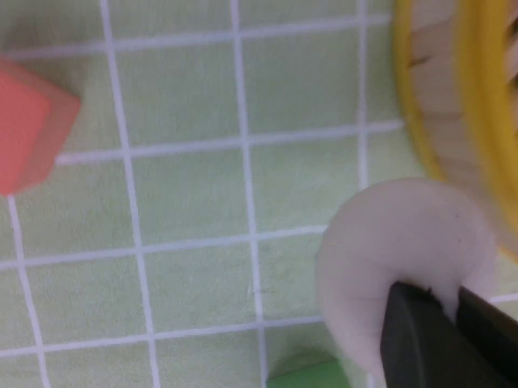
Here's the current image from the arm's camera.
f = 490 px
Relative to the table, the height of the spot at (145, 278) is 0cm.
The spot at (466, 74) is 6cm above the table.
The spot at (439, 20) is 4cm above the table.
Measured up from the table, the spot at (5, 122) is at 4cm.
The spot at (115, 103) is 0cm above the table.
